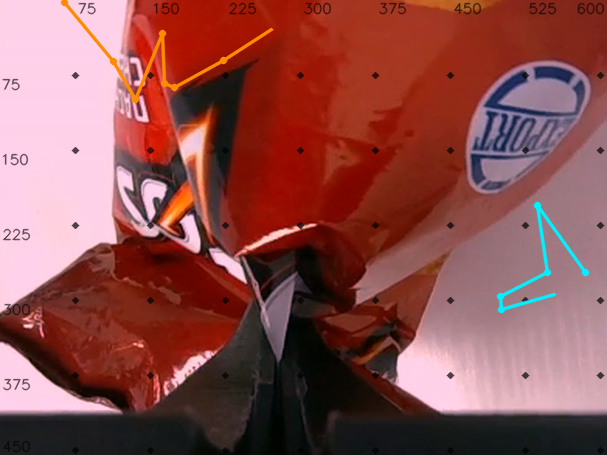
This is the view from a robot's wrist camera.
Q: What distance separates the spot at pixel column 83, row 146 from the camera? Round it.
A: ~25 centimeters
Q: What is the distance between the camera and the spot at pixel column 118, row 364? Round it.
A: ~16 centimeters
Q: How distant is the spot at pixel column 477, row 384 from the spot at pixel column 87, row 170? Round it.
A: ~17 centimeters
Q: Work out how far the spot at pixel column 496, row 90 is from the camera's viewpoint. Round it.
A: ~10 centimeters
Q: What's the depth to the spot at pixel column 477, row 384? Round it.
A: ~20 centimeters
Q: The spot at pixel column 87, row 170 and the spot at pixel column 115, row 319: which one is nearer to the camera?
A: The spot at pixel column 115, row 319
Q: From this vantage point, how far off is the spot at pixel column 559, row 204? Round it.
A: ~18 centimeters
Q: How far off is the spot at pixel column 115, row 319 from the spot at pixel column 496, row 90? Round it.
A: ~11 centimeters
